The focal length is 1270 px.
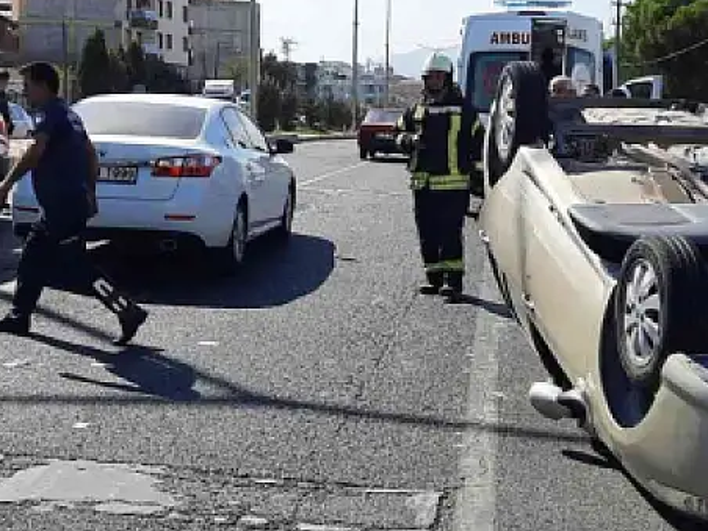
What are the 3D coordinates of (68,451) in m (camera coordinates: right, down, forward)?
(-1.15, 0.75, 5.11)

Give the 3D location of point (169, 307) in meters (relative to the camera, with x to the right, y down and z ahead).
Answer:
(-1.24, 0.28, 8.52)

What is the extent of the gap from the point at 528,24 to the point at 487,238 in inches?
376

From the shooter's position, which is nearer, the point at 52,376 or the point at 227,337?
the point at 52,376

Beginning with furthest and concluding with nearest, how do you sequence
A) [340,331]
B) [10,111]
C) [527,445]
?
[10,111] > [340,331] > [527,445]

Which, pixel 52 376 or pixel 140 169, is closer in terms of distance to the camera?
pixel 52 376

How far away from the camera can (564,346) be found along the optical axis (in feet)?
18.3

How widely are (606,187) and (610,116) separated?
7.10ft

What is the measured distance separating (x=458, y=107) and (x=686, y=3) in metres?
47.0

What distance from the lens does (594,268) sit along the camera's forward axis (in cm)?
530

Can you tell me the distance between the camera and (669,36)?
175 feet

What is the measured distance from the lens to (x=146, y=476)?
4842 mm

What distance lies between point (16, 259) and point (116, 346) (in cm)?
369

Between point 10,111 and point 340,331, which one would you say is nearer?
point 340,331

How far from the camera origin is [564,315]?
558 cm

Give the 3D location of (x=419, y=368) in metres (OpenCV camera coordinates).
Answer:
(0.35, 0.56, 6.92)

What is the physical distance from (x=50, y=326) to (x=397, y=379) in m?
2.33

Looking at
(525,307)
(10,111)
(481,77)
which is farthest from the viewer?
(481,77)

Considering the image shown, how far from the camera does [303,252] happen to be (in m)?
11.4

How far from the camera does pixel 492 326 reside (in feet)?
26.9

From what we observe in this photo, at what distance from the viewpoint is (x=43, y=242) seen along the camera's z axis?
7325mm

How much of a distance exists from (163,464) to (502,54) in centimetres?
1275

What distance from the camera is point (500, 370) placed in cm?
696
